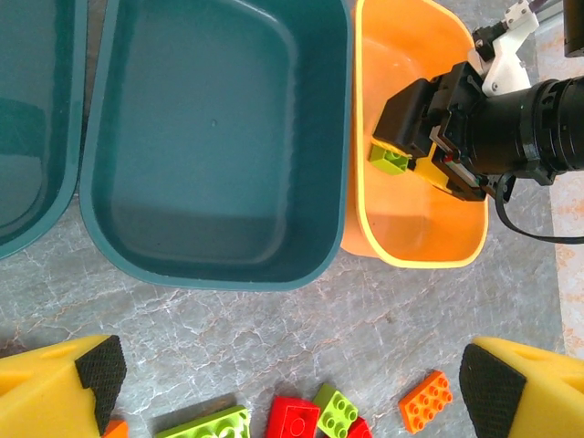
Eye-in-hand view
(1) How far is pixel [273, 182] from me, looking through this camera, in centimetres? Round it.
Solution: 30
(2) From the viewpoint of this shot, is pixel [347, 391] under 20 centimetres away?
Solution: Nope.
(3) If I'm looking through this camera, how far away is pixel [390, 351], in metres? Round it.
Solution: 0.35
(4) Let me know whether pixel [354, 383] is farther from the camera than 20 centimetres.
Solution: Yep.
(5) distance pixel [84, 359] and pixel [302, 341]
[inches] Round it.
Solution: 10
